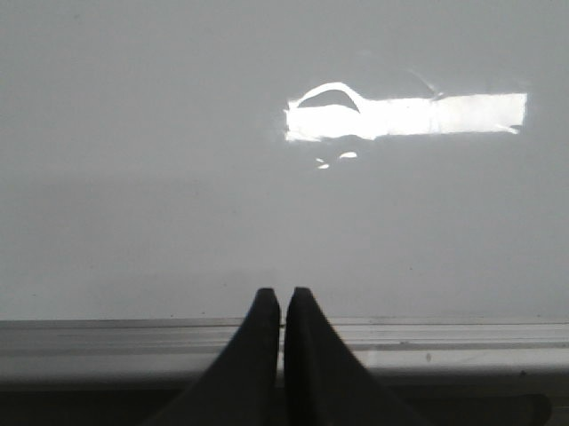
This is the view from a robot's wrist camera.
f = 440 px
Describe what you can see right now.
I see a blank, glossy white board with a bright light reflected on it, a silvery rail along its lower edge, and the dark fingers of my gripper at the bottom.
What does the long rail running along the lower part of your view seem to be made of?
Metal, probably aluminium.
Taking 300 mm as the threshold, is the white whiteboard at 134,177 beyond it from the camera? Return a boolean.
false
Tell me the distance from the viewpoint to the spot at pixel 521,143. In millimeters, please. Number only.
183
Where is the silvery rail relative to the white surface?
The silvery rail is directly below the white surface, along its bottom edge.
